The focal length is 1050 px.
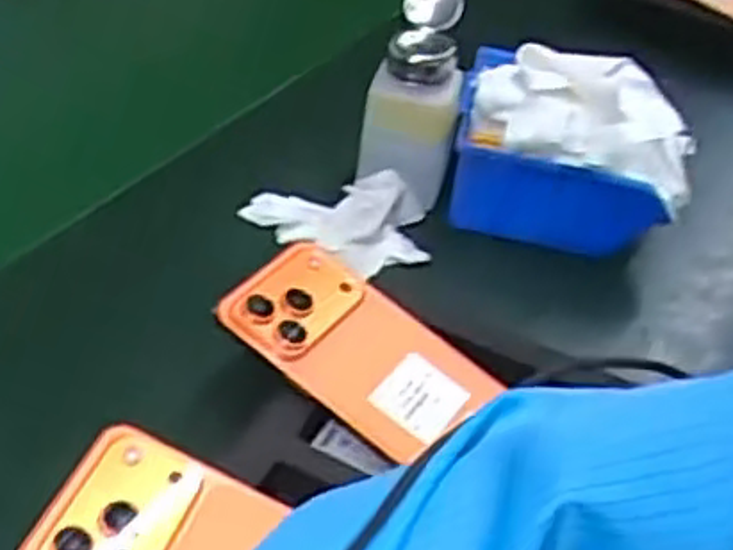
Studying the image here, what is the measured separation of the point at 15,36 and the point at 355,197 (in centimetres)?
113.8

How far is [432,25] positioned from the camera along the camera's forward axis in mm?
599

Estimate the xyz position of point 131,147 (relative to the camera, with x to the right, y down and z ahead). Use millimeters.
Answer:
(-443, -240, 1959)

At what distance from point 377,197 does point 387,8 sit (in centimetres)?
92.8

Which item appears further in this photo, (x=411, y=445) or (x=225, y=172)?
(x=225, y=172)

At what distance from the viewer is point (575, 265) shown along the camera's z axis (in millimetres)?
627

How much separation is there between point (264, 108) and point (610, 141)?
237mm

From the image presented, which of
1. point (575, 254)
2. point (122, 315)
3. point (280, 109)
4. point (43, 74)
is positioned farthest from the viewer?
point (43, 74)

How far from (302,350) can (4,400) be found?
14.6 centimetres

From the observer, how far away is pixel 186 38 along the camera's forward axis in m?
1.632

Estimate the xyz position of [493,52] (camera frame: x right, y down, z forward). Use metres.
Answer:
(0.081, -0.142, 0.667)

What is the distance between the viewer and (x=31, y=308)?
0.537 metres

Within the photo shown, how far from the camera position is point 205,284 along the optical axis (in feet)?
1.984

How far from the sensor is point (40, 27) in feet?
5.093

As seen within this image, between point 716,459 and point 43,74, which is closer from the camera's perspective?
point 716,459

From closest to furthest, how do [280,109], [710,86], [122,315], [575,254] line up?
[122,315], [575,254], [280,109], [710,86]

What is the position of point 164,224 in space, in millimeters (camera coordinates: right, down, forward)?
(-117, -30, 606)

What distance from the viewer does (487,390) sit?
508 millimetres

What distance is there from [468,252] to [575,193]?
2.92 inches

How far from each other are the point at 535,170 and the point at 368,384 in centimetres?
17.6

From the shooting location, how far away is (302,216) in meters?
0.613

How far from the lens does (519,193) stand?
0.603 meters

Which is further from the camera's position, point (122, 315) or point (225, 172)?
point (225, 172)
